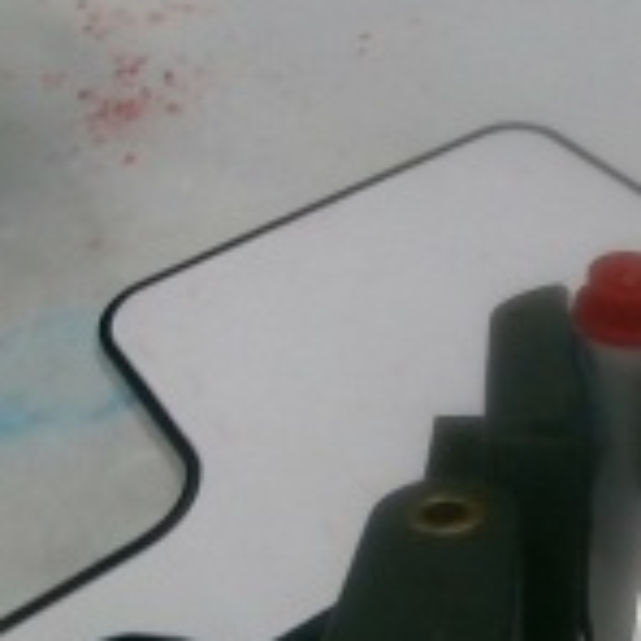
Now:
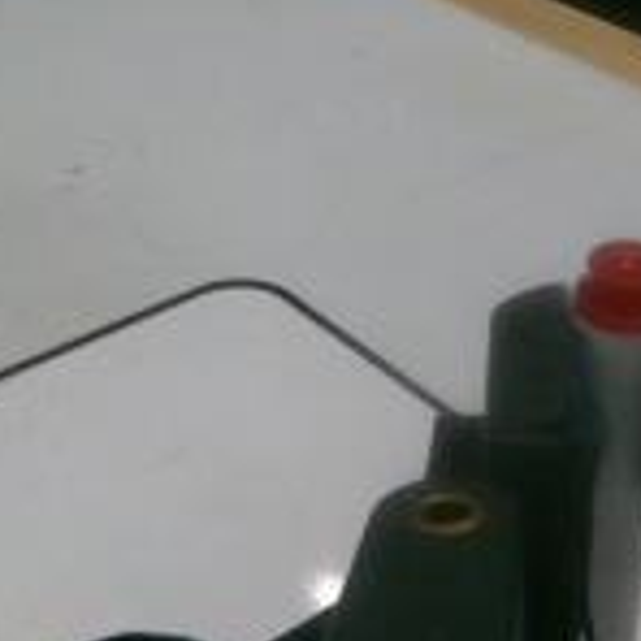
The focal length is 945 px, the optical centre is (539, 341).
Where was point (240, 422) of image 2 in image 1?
[528, 235]
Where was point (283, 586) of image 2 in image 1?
hidden
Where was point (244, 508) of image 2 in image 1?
hidden
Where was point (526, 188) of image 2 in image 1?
out of view
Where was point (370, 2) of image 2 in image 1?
out of view
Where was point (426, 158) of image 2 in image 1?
out of view
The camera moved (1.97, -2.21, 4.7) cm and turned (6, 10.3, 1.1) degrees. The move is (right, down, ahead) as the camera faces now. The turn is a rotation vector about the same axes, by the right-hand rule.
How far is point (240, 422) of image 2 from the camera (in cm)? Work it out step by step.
Same point in image 1: (528, 235)
Lens distortion: small
Without the rotation = (528, 235) rotated by (-6, -10.3, -1.1) degrees = (355, 336)
Shift in x = 355 - 240 = 115 px
Pixels from centre = 355 - 539 = -184 px
Depth = (focal length * move right - pixels from centre * move ahead) / shift = (945 * 1.97 - (-184) * 4.7) / 115 = (1861.65 - (-864.8)) / 115 = 2726.45 / 115 = 23.7 cm
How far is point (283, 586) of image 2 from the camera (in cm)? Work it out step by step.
Same point in image 1: hidden, so can't triangulate
Depth by eye ~ 20.1 cm
